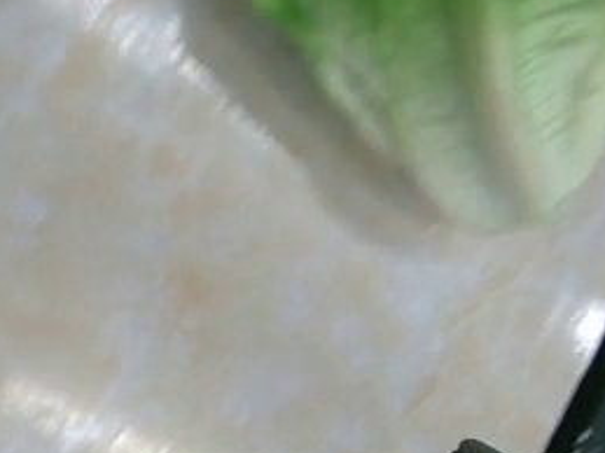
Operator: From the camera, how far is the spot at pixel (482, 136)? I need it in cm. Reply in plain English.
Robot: Somewhere near 36.1 centimeters.
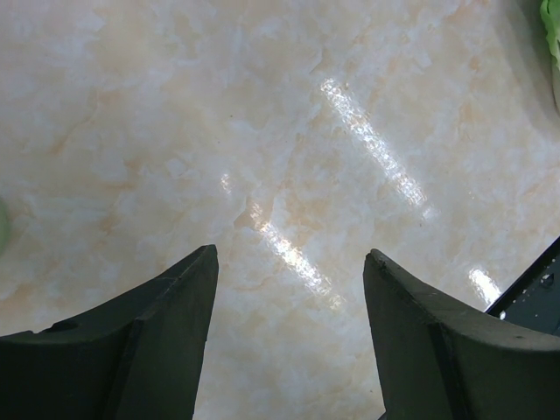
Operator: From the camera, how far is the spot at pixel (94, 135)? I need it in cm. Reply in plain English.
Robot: Somewhere near 30.8 centimeters.
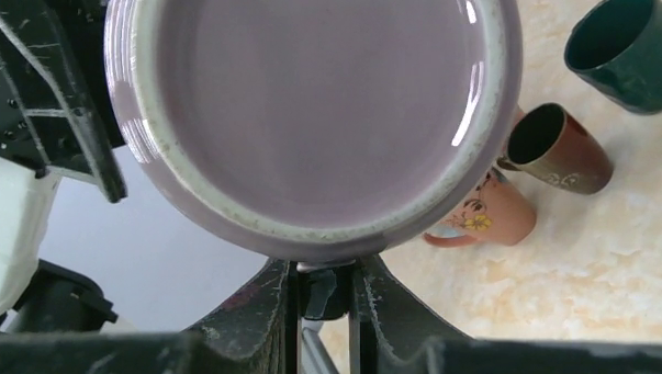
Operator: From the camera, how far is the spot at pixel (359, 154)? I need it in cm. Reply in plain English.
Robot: Somewhere near 9.5 centimeters.
